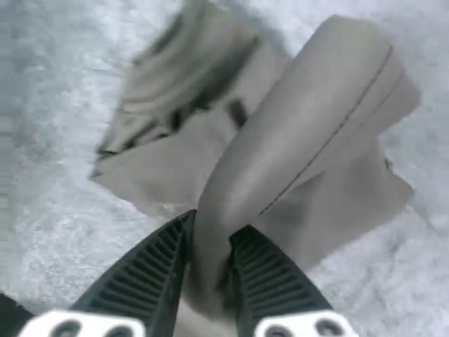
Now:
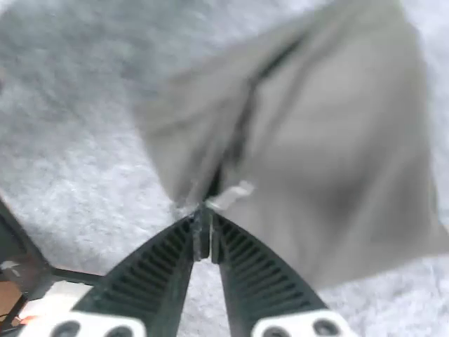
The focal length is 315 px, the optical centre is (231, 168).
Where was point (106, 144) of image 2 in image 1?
[41, 208]
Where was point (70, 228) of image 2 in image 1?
[55, 292]
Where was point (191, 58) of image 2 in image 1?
[62, 104]
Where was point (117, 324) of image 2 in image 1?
on the gripper
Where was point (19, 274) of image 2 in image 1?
out of view
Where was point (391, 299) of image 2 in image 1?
[391, 257]
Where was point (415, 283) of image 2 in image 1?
[408, 231]
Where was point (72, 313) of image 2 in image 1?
on the gripper
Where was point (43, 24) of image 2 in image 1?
out of view
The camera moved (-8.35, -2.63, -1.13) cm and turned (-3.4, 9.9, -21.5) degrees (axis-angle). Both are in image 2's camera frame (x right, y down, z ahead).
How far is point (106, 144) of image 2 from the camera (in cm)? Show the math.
In image 1: (41, 208)
Lens distortion: small
Without the rotation = (41, 208) rotated by (3.4, -9.9, 21.5) degrees = (-40, 100)
Parallax in x = -40 - 106 = -146 px
Pixels from centre = -40 - 231 = -271 px
Depth = (focal length * move right - pixels from centre * move ahead) / parallax = (315 * (-8.35) - (-271) * (-1.13)) / (-146) = (-2630.25 - 306.23) / (-146) = -2936.48 / (-146) = 20.1 cm
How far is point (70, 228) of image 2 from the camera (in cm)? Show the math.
In image 1: (55, 292)
Lens distortion: small
Without the rotation = (55, 292) rotated by (3.4, -9.9, 21.5) degrees = (-56, 195)
Parallax in x = -56 - 70 = -126 px
Pixels from centre = -56 - 231 = -287 px
Depth = (focal length * move right - pixels from centre * move ahead) / parallax = (315 * (-8.35) - (-287) * (-1.13)) / (-126) = (-2630.25 - 324.31) / (-126) = -2954.56 / (-126) = 23.4 cm
